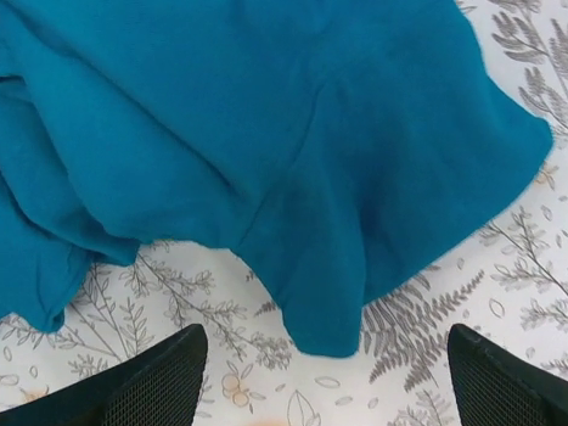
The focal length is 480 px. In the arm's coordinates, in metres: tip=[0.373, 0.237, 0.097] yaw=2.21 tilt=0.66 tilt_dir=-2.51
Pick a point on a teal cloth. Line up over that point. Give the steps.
Teal cloth: at (314, 127)
Where the gripper would land: (326, 301)
Gap right in the image: about -0.003 m
Gap up in the image: about 0.065 m
Image right, in the arm's axes = (cos(yaw), sin(yaw)) = (cos(2.21), sin(2.21)) = (-0.597, 0.803)
Image up, in the arm's axes = (-sin(yaw), cos(yaw)) = (-0.803, -0.597)
Move = gap right * image right + gap up * image up = -0.003 * (-0.597, 0.803) + 0.065 * (-0.803, -0.597) = (-0.050, -0.041) m
Goal = tip + move = (0.373, 0.237) + (-0.050, -0.041) = (0.323, 0.196) m
Distance to move = sqrt((-0.050)^2 + (-0.041)^2) = 0.065 m
Lined up already (within 0.02 m)? 0.065 >= 0.02, so no
